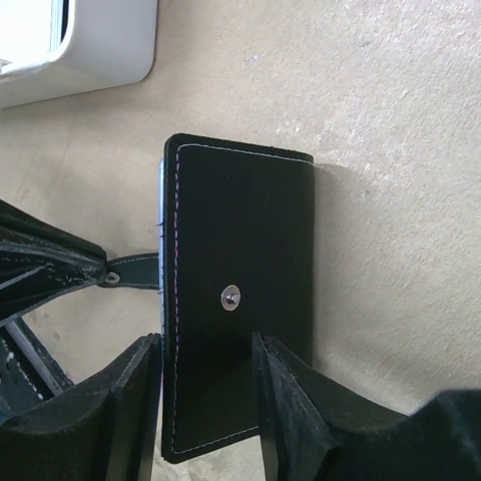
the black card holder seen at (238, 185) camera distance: 14.9 cm
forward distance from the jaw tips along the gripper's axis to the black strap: 8.2 cm
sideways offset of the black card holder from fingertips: Right 1.1 cm
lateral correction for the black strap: Left
